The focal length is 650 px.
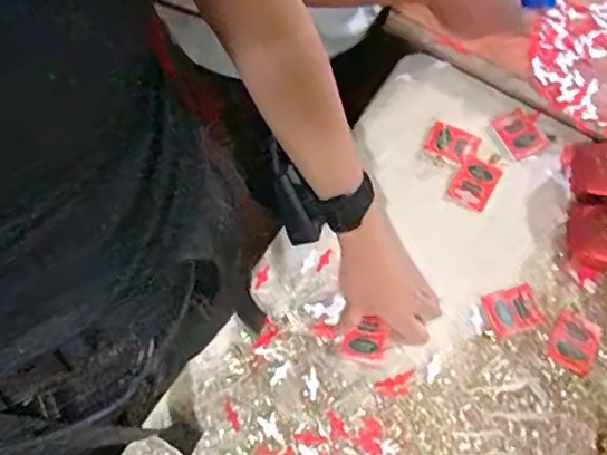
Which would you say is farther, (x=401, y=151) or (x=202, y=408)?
(x=401, y=151)

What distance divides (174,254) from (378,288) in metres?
0.280

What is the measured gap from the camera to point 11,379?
0.351 meters

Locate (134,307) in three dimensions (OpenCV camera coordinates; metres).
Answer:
(-0.098, 0.046, 0.375)

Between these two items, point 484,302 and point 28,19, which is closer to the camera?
point 28,19

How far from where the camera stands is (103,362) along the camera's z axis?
393mm

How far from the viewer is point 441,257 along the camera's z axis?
0.704 meters

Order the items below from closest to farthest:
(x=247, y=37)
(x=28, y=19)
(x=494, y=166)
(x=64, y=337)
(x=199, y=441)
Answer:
(x=28, y=19) → (x=64, y=337) → (x=247, y=37) → (x=199, y=441) → (x=494, y=166)

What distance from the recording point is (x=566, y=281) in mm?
706

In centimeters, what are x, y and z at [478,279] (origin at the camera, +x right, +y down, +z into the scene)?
(18.6, 5.5, 69.8)

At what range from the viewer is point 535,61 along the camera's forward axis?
0.801 metres

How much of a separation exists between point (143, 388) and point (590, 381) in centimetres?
45.7

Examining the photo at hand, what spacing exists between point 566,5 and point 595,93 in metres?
0.132

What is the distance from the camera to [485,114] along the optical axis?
78.8 centimetres

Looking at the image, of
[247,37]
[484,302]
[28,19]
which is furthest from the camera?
[484,302]

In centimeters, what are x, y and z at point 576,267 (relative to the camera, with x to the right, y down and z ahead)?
(29.5, 4.3, 70.8)

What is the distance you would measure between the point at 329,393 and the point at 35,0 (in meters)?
0.466

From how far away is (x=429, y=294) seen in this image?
2.211 feet

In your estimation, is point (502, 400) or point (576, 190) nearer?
point (502, 400)

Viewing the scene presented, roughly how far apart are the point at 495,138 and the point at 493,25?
0.144m

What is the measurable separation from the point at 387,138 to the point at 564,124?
0.211m

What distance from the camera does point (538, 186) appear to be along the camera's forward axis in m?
0.750

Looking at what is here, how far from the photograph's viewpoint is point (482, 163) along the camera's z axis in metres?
0.759
